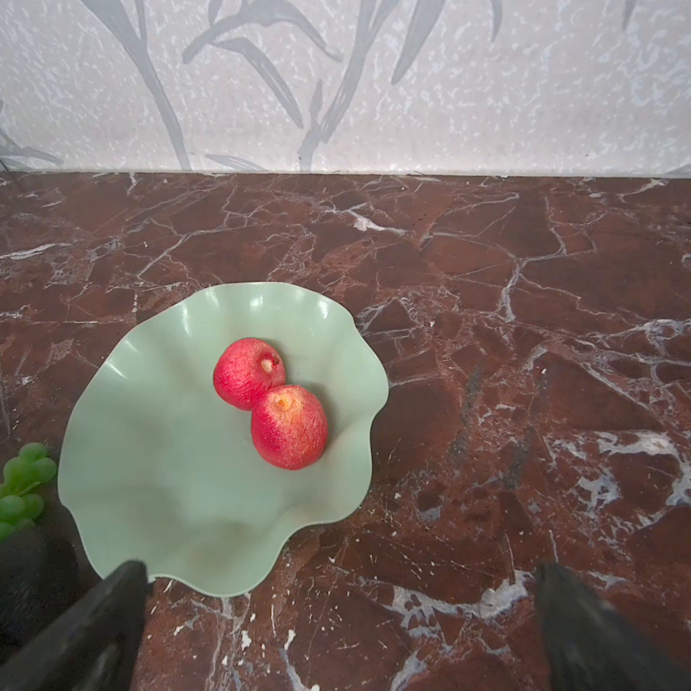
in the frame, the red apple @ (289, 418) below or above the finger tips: above
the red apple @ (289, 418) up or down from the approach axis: down
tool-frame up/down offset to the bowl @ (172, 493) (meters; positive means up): -0.138
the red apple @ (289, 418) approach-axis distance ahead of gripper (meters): 0.166
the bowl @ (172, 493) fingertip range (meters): 0.247
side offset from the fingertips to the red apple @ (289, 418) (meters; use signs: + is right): -0.029
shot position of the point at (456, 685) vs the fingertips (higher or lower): lower
